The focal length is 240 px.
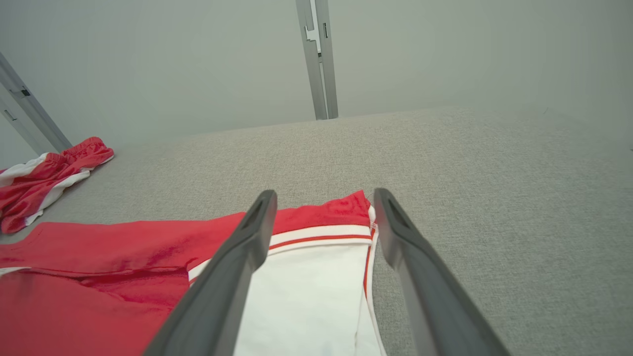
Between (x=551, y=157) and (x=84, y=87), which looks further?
(x=84, y=87)

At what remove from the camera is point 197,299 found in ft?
0.20

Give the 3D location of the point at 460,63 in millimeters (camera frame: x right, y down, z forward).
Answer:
(395, -311, 657)

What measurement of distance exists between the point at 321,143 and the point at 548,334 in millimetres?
323

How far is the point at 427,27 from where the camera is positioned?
61.5cm

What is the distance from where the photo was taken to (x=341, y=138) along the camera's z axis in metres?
0.40

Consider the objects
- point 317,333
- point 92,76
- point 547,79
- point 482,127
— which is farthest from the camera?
point 92,76

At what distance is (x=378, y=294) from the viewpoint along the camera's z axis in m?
0.20

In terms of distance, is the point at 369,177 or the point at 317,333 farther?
the point at 369,177

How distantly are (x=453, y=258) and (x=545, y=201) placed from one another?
4.92 inches

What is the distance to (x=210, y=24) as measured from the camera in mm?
651

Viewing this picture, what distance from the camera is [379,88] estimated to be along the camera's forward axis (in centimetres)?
72.3

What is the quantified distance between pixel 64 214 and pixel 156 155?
161 millimetres

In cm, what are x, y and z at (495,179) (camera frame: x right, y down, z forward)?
(20.3, 0.2, 27.2)

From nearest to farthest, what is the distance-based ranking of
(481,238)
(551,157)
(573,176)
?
(481,238)
(573,176)
(551,157)

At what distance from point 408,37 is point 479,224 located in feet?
1.91

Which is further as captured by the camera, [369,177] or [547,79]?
[547,79]

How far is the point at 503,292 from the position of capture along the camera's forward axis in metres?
0.18

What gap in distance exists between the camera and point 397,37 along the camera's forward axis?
25.11 inches

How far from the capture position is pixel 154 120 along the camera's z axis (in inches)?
32.97

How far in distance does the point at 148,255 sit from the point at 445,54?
2.538 feet

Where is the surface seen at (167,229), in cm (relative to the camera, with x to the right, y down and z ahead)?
(-16.1, 5.7, 26.4)

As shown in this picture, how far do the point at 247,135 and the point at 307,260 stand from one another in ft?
1.07
